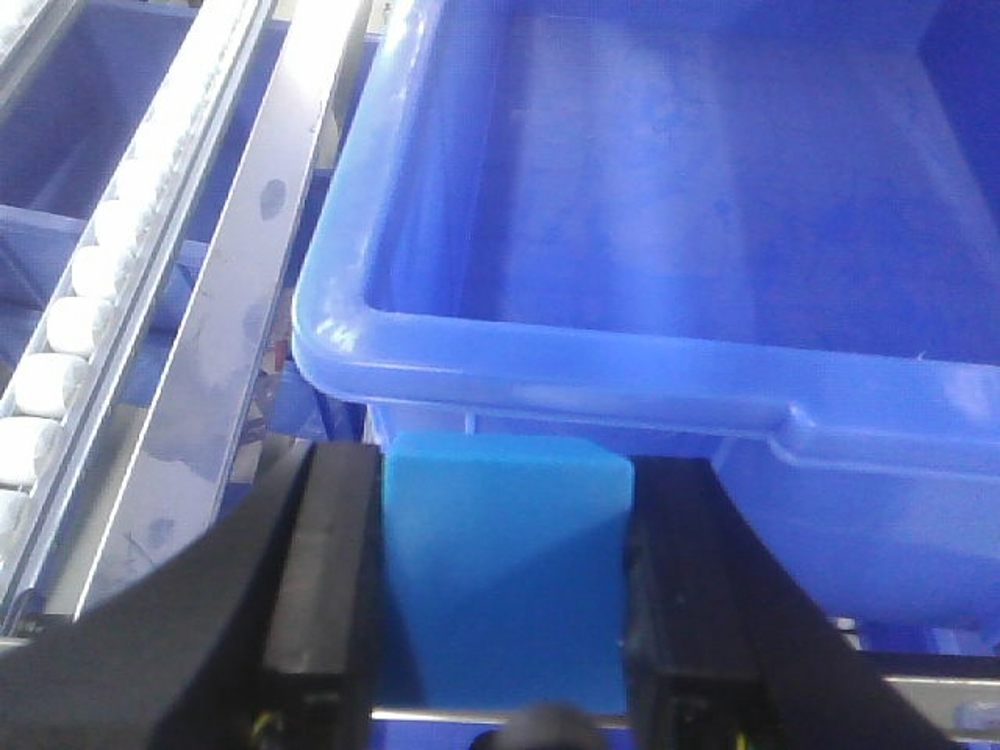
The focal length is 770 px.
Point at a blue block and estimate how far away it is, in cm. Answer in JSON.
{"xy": [505, 527], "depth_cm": 10.0}
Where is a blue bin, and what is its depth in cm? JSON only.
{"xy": [685, 227], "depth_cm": 44.5}
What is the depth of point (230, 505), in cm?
31.2
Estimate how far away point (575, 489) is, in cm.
9.9
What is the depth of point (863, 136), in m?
0.504
